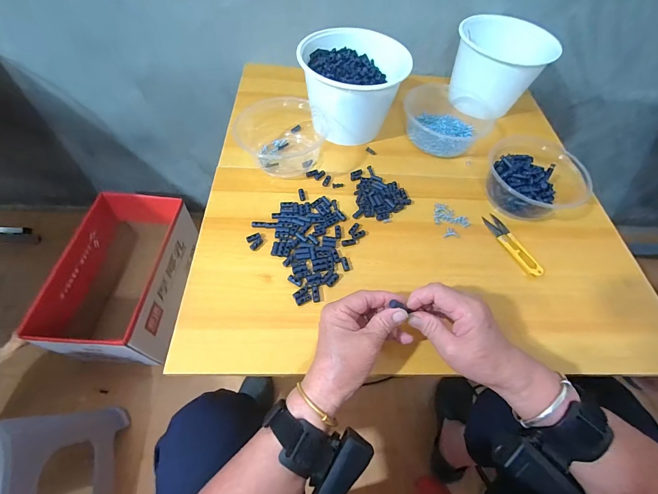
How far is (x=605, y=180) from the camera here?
0.842 m

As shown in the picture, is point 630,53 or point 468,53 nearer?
point 468,53

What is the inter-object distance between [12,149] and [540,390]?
125.1 cm

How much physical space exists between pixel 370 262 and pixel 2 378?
0.906m

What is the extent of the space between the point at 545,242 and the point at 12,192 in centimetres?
140.3

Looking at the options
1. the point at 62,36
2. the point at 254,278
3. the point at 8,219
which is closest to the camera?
the point at 254,278

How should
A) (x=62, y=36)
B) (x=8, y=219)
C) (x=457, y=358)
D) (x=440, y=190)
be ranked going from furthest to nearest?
(x=8, y=219) → (x=62, y=36) → (x=440, y=190) → (x=457, y=358)

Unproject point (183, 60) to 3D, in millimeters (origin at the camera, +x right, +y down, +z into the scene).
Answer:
(-304, -390, 632)

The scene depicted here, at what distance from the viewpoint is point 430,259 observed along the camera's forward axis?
1.302 ft

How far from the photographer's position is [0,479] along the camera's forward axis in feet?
1.291

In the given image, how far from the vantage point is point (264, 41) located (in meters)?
0.646

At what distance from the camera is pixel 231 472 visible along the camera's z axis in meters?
0.245

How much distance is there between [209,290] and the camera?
1.139ft

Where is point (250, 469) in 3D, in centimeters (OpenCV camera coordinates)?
(-6.2, 17.6, 23.9)

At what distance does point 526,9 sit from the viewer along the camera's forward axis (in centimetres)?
50.9

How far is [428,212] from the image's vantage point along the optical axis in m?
0.427

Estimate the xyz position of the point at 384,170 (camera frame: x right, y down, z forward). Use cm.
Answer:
(8.5, -11.7, 46.3)

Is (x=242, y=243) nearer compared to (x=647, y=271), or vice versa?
(x=242, y=243)

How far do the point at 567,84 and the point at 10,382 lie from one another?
1.381m

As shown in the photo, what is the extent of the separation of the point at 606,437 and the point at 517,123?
1.587 feet

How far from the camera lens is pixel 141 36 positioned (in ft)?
1.885

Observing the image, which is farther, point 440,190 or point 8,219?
point 8,219

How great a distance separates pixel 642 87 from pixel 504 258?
58.3 centimetres
